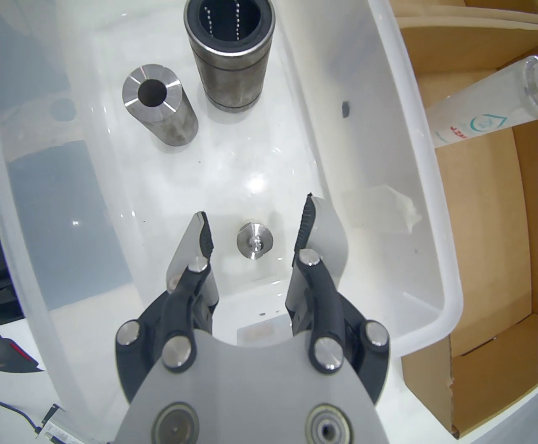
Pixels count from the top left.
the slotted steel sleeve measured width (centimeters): 3.6
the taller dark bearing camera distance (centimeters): 10.9
